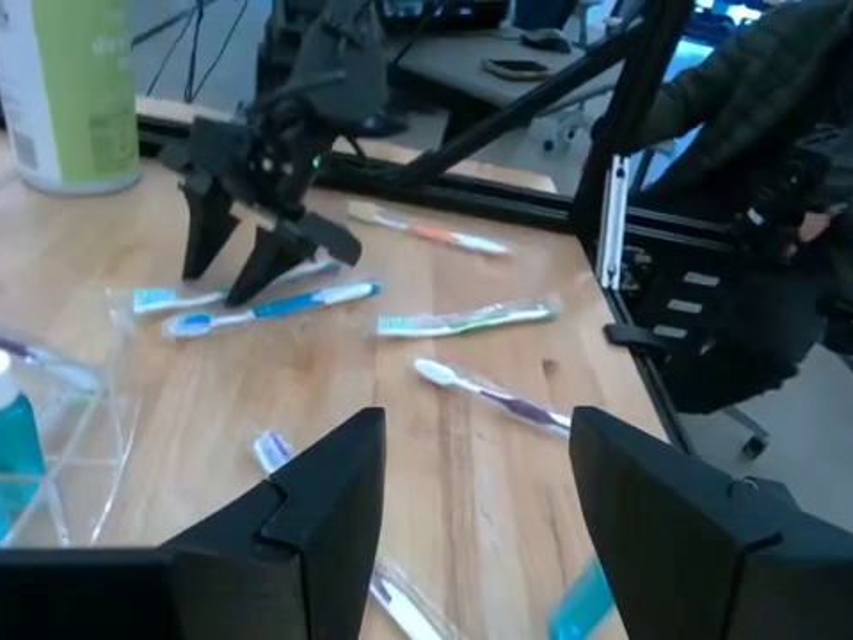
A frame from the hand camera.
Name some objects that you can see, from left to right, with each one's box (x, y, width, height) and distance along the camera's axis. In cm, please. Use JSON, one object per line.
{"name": "toothbrush", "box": [252, 430, 205, 210], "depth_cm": 34.6}
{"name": "toothbrush", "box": [377, 306, 179, 32], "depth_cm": 46.8}
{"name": "toothbrush", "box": [414, 359, 156, 77], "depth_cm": 43.3}
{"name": "blue mouthwash bottle", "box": [549, 558, 66, 82], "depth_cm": 28.3}

